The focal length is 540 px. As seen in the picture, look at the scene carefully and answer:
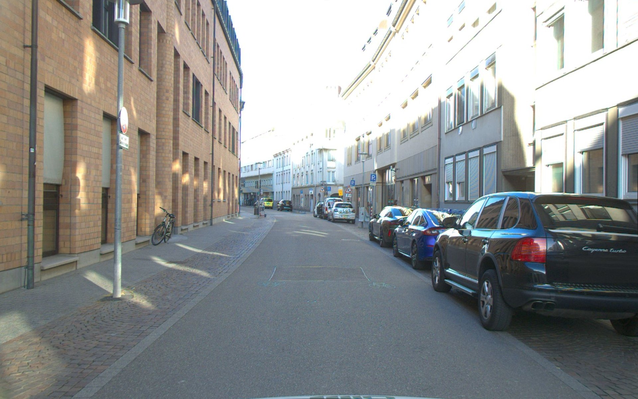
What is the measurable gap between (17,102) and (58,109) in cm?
221

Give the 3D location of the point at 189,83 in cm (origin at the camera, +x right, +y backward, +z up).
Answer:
(-623, -2487, 495)

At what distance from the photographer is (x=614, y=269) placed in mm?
5848

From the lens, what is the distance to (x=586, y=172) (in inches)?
448

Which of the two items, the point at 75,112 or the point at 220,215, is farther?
the point at 220,215

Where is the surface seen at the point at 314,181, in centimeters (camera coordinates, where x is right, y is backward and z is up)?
(-139, -7426, 197)

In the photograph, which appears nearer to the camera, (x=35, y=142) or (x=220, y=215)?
(x=35, y=142)

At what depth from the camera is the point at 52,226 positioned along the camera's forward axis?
11.3 meters

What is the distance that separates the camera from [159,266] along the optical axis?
12852 mm

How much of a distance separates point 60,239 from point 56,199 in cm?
81

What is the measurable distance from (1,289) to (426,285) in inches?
283

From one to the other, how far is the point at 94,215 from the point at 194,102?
14.7m

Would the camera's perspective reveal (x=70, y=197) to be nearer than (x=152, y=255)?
Yes

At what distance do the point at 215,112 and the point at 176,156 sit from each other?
38.4 feet

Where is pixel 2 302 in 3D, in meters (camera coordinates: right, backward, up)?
(-4.76, -7.95, -1.50)

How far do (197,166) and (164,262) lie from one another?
14.6 m

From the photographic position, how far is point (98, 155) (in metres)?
12.6

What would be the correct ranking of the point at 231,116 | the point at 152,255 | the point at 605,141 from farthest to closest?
1. the point at 231,116
2. the point at 152,255
3. the point at 605,141

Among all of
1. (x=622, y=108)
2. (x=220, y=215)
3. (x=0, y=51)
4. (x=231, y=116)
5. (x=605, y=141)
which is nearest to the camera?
(x=0, y=51)

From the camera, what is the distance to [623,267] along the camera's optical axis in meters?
5.85

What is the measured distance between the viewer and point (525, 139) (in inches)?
608

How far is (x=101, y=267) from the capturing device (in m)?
12.0

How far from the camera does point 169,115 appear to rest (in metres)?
20.0
